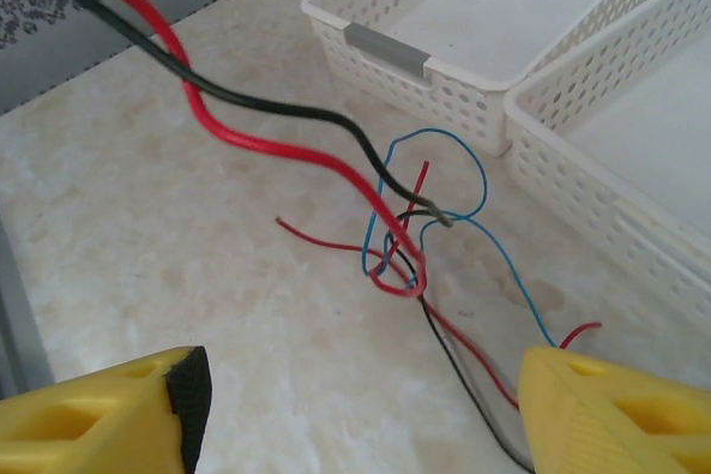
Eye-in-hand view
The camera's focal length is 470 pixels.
> quick check: the ctr white basket at [628, 126] left or right of the tool tip
Right.
> In the direction the gripper is pointing, how far off is the ctr white basket at [628, 126]?
~28.6 cm.
